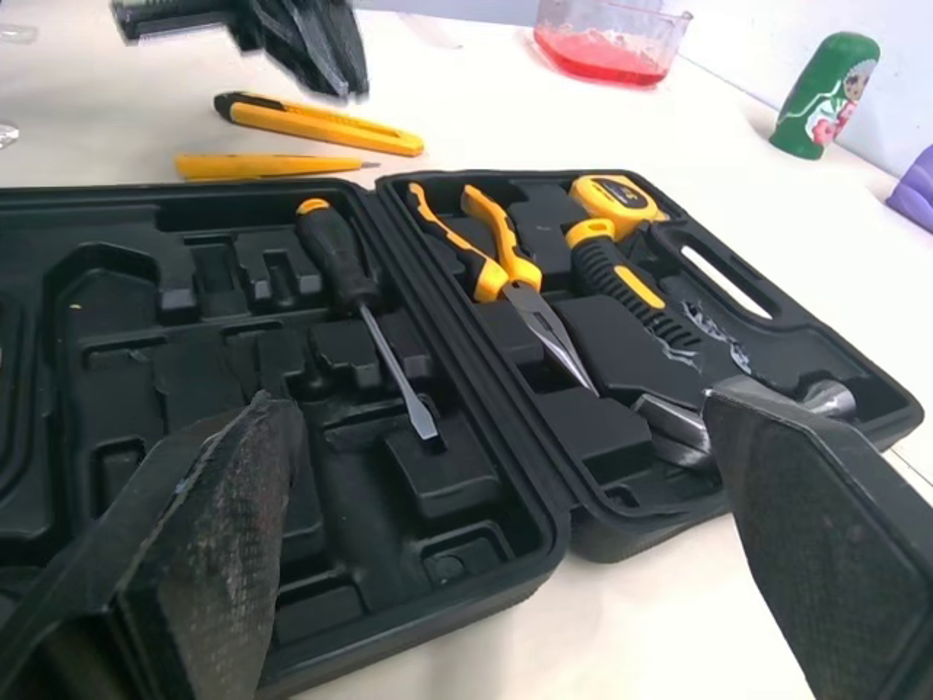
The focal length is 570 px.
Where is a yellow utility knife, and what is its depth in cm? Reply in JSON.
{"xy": [322, 127], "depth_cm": 39.8}
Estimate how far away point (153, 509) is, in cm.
6.0
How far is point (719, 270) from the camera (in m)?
0.326
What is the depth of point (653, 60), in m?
0.651
